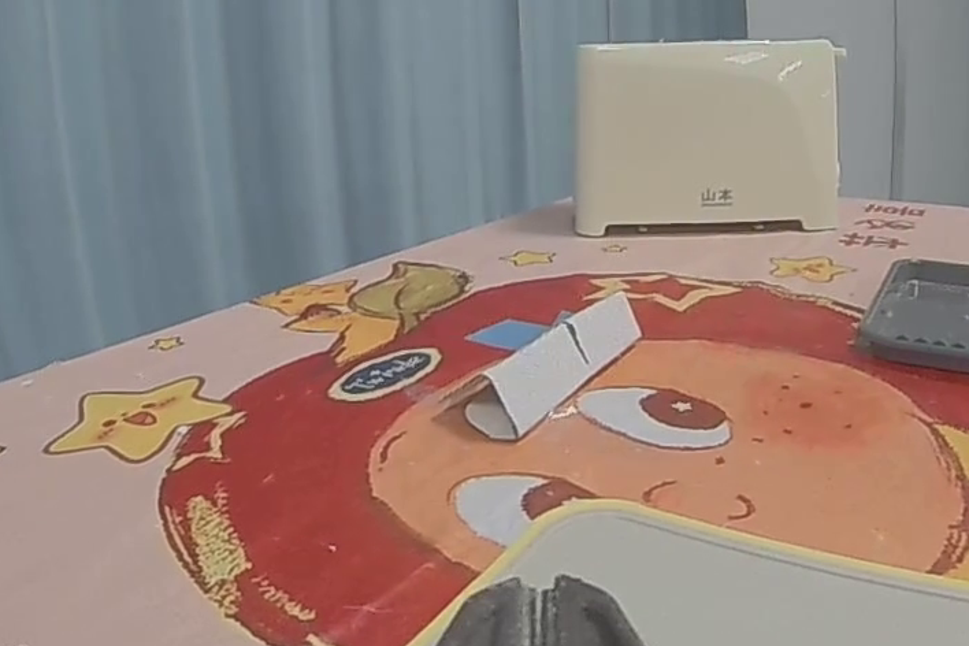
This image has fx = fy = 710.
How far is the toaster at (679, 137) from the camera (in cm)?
59.8
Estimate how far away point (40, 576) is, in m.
0.183
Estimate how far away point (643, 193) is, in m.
0.580
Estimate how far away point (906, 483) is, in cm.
21.9
